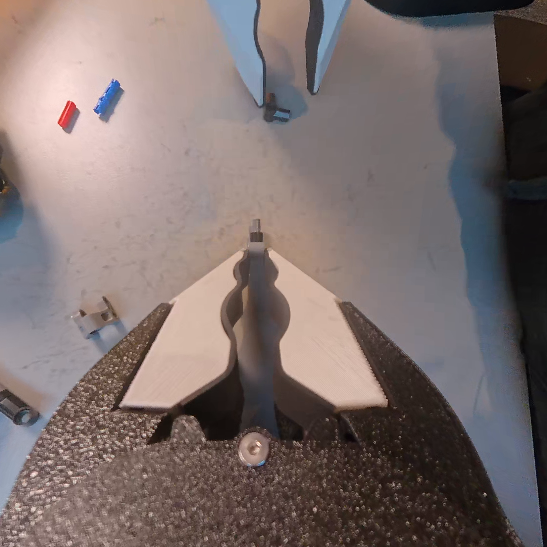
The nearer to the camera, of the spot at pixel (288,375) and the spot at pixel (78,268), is the spot at pixel (288,375).
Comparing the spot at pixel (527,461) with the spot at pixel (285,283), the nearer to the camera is the spot at pixel (285,283).
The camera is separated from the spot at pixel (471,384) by 16.4cm.
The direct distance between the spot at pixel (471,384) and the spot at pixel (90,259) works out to 23.1cm.
